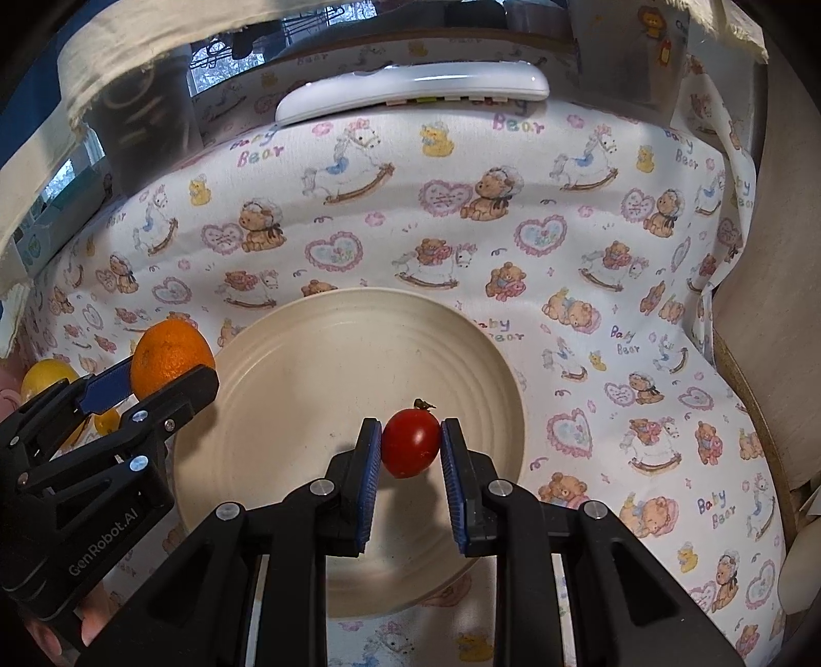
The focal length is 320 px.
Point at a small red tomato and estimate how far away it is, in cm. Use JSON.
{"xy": [411, 434], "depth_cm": 11.3}
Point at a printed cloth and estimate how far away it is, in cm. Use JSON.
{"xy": [583, 235], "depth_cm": 17.5}
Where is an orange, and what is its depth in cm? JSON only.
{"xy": [172, 346], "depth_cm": 11.5}
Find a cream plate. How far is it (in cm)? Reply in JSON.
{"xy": [332, 359], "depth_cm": 19.3}
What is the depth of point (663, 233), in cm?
15.9
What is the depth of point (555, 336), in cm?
21.0
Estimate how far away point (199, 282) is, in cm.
18.4
